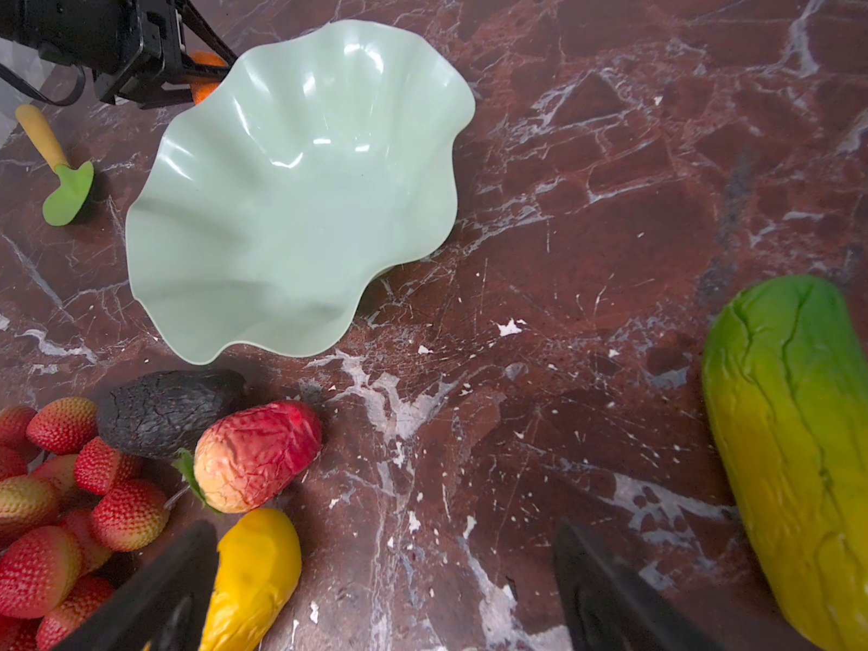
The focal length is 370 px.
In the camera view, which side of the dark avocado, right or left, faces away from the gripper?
Left
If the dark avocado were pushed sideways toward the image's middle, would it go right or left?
Right
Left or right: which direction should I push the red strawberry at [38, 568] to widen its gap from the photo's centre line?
Left
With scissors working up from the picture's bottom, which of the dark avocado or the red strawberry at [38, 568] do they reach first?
The red strawberry
